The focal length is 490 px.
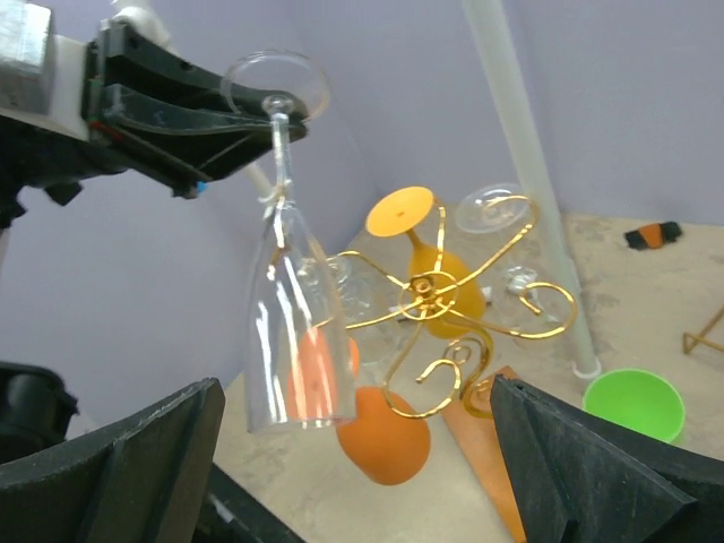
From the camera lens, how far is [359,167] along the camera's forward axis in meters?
1.150

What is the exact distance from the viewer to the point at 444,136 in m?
0.950

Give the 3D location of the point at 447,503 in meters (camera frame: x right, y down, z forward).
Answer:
(0.110, 0.299, 0.624)

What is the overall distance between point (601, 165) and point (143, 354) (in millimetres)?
844

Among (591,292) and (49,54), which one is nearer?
(49,54)

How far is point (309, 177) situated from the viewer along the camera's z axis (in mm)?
1061

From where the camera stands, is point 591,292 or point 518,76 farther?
point 591,292

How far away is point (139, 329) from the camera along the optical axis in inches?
34.03

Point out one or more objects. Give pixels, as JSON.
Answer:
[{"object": "wine glass", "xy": [289, 294]}]

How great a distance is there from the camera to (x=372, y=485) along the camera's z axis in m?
0.688

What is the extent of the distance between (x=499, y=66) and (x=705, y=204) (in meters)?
0.550

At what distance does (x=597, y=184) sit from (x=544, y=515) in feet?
2.727

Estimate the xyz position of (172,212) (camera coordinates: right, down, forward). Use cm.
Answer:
(-33.6, -10.5, 87.1)

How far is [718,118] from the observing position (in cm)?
63.4

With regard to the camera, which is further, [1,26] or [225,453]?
[225,453]

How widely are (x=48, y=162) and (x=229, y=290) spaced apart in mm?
656

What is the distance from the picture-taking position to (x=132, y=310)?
851mm

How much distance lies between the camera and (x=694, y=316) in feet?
2.143
